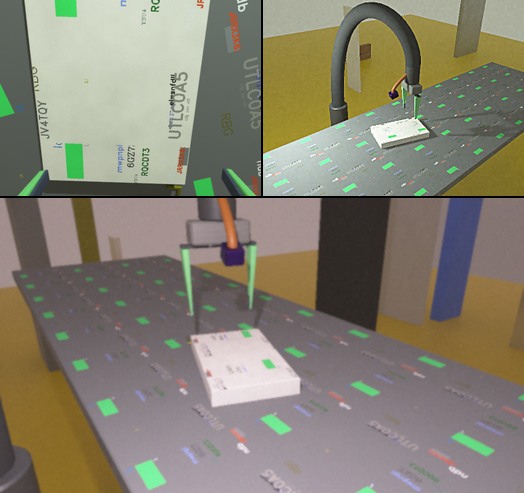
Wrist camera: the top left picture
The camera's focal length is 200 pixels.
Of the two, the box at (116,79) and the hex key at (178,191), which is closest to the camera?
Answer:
box
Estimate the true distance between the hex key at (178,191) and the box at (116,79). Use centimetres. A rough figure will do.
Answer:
14
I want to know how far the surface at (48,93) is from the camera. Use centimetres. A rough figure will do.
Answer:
16
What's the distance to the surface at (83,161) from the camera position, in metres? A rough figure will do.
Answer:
0.18
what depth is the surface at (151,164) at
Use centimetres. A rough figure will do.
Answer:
18
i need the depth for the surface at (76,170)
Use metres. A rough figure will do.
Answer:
0.18
